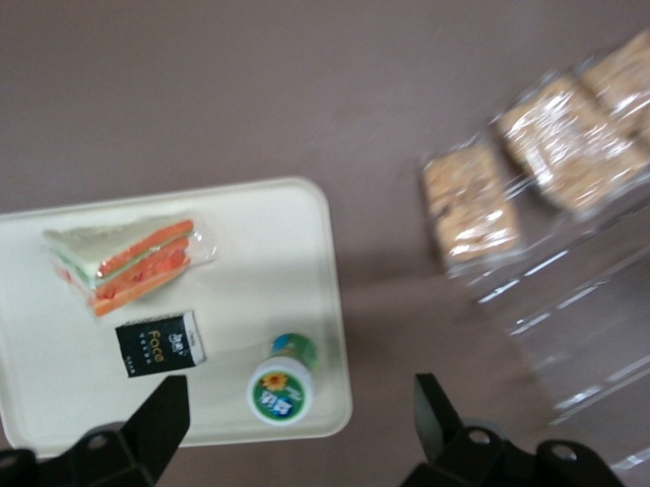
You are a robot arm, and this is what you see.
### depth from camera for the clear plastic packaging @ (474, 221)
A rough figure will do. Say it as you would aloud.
Thirty-three centimetres

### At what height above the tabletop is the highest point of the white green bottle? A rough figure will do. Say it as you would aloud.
Nine centimetres

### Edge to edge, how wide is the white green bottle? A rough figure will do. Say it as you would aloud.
Five centimetres

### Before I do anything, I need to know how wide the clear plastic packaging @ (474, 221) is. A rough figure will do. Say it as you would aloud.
Six centimetres

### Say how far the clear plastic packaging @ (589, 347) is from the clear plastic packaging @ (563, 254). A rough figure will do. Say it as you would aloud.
Ten centimetres

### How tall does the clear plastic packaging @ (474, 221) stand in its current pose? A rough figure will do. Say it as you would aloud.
Six centimetres

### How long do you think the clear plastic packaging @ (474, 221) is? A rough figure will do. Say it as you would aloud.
Eleven centimetres

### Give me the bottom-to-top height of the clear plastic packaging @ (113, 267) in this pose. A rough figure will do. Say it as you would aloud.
Eleven centimetres

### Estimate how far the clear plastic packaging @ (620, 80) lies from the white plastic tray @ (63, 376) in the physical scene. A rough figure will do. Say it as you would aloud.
Sixty-one centimetres

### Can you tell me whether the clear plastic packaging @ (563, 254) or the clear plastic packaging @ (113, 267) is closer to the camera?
The clear plastic packaging @ (113, 267)

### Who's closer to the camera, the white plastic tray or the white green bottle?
The white green bottle

